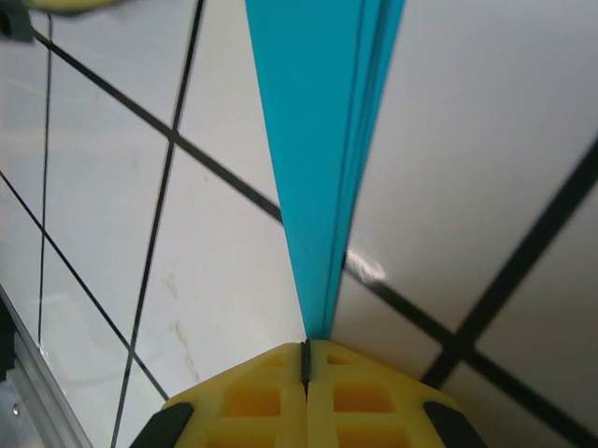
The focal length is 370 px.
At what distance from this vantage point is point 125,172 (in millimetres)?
141

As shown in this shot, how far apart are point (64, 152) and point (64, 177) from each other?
13mm

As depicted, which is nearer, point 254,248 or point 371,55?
point 371,55

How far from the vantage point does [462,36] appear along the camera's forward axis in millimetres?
63

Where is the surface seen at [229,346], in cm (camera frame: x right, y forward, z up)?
(-2.2, 11.8, -3.8)

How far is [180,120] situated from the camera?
0.115m

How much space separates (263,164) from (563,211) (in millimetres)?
66

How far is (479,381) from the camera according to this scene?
7.1 centimetres

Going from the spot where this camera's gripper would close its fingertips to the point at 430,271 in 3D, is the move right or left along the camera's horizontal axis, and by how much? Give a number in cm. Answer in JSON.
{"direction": "right", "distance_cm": 2.4}

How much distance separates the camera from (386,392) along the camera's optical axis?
6.8 centimetres

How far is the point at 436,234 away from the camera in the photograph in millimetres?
72

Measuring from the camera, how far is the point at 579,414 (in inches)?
2.43

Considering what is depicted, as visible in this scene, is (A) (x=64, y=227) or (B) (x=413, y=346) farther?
(A) (x=64, y=227)

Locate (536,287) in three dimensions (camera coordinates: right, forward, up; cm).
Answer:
(4.1, 6.3, -1.0)

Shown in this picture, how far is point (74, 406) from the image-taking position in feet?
0.737

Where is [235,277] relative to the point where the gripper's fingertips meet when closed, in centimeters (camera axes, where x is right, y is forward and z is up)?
(-2.1, 1.8, 1.9)

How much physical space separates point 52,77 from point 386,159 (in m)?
0.170

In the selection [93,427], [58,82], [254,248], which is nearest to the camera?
[254,248]

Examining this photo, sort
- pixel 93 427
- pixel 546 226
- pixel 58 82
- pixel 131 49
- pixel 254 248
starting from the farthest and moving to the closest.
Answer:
pixel 93 427 > pixel 58 82 > pixel 131 49 > pixel 254 248 > pixel 546 226

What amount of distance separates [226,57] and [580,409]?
10.8cm

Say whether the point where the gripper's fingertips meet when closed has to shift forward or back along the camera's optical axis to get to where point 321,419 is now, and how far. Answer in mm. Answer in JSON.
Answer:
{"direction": "back", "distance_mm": 34}

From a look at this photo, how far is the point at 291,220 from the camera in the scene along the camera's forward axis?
0.304 feet

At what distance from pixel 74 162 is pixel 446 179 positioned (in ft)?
0.543

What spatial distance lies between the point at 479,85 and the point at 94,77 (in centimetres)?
14.3

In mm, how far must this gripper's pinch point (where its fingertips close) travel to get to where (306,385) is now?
25

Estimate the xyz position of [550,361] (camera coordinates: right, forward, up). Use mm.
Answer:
(43, 63, -23)

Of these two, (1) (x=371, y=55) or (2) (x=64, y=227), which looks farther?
(2) (x=64, y=227)
